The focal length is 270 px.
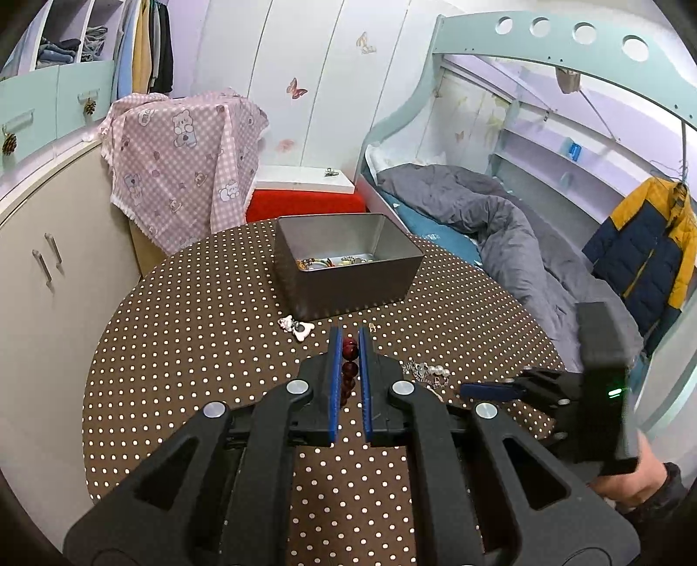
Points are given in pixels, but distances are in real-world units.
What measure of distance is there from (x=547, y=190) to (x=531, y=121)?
0.591m

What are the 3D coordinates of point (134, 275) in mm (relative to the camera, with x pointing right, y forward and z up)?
(-953, 913, -28)

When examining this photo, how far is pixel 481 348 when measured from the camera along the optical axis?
28.4cm

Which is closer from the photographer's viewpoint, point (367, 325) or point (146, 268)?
point (367, 325)

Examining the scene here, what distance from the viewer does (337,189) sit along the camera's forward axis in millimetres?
1456

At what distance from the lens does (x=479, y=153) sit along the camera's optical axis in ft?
6.153

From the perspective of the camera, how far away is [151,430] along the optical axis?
0.438 ft

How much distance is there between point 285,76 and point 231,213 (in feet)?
3.215

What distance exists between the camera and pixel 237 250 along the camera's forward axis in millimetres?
329

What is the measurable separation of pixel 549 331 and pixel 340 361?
787mm

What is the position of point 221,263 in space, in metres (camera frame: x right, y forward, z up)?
(-0.155, 0.301, 0.007)

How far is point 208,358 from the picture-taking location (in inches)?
7.97

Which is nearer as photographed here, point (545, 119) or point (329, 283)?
point (329, 283)

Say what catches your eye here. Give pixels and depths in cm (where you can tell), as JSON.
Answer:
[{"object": "dark red bead bracelet", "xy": [349, 348]}, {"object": "grey metal box", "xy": [349, 270], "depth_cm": 24.4}]

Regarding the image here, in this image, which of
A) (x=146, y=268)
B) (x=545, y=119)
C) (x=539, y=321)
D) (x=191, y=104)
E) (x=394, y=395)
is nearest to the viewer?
(x=394, y=395)

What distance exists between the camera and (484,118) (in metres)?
1.670

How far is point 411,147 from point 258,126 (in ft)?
3.453

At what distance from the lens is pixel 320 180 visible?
146.9 cm
